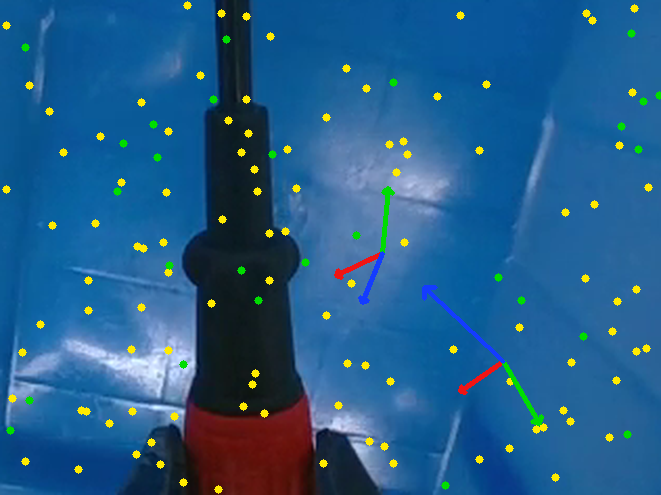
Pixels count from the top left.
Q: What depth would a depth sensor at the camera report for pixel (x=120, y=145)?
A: 23.1 centimetres
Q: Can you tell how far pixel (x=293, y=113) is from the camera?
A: 23.3 centimetres
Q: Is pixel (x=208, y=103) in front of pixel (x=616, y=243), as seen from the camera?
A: no
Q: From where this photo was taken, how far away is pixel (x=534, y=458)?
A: 20.3 centimetres
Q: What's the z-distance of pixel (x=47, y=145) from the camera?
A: 23.0 centimetres
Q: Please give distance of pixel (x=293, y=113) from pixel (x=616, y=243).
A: 8.7 centimetres
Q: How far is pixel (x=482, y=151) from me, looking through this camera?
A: 23.8 centimetres
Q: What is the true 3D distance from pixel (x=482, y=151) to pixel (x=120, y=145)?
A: 9.2 centimetres
